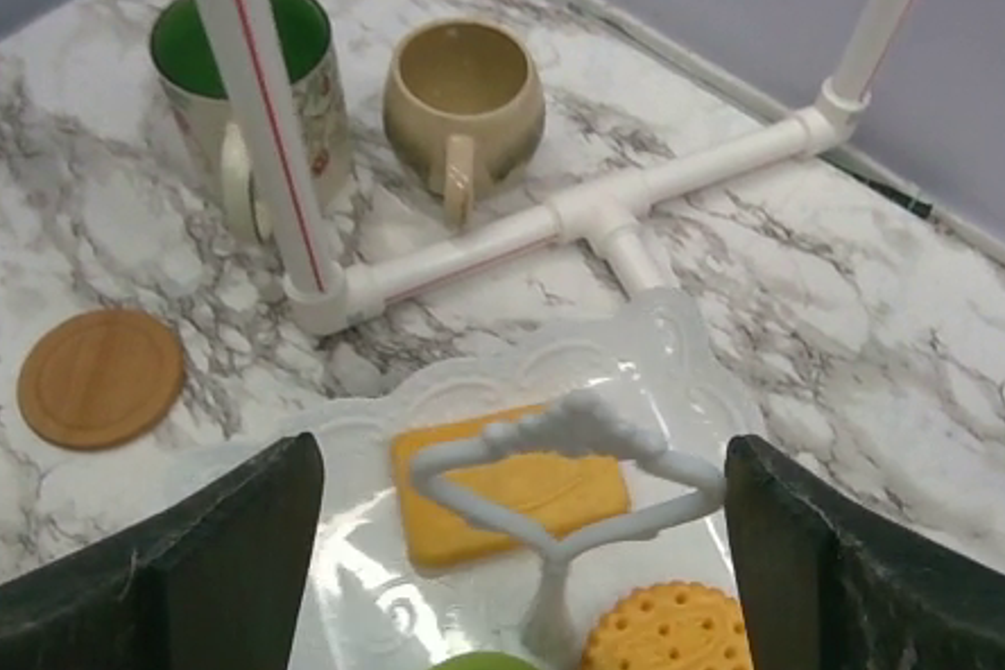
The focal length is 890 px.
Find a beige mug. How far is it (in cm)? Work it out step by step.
Location: (462, 89)
Endpoints: (410, 36), (517, 174)
Span in pixels = sqrt((517 - 410)^2 + (174 - 36)^2) = 175 px
Actual span ≈ 10.6 cm
Depth = focal length * actual span / span in pixels = 890 * 10.6 / 175 = 53.9 cm
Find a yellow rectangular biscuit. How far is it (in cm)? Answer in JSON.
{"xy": [562, 492], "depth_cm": 22.3}
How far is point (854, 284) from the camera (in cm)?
58.3
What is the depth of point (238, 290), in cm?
54.7
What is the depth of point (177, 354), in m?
0.52
